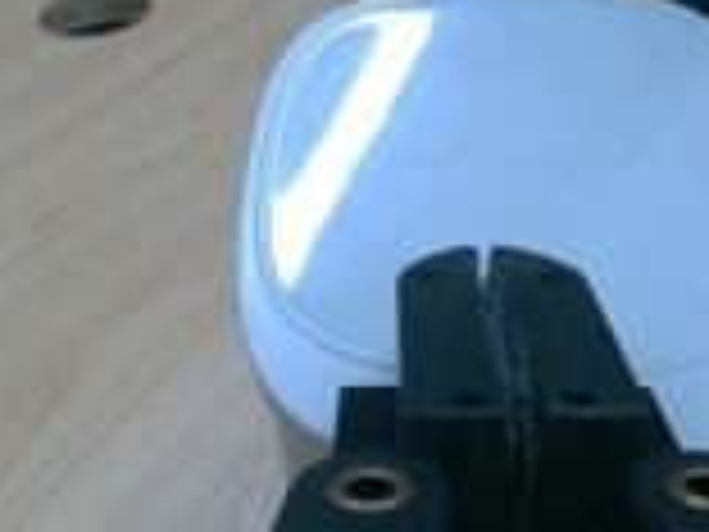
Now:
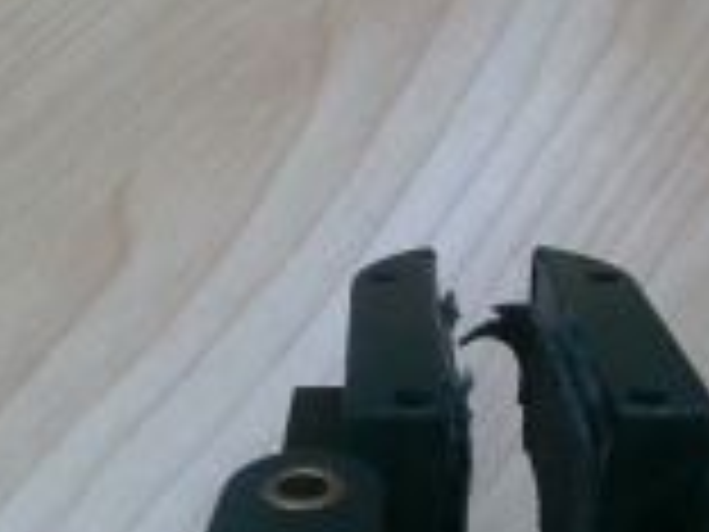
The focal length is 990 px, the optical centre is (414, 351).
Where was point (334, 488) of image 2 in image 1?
on the gripper
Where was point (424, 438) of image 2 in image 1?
on the gripper
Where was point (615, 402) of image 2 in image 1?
on the gripper
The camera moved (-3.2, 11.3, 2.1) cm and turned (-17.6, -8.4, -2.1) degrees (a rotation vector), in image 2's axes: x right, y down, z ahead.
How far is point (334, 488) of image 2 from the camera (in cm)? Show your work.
Same point in image 1: it moves with the camera, so can't triangulate
Depth: about 7.5 cm
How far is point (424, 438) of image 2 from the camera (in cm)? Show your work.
Same point in image 1: it moves with the camera, so can't triangulate
Depth: about 7.9 cm
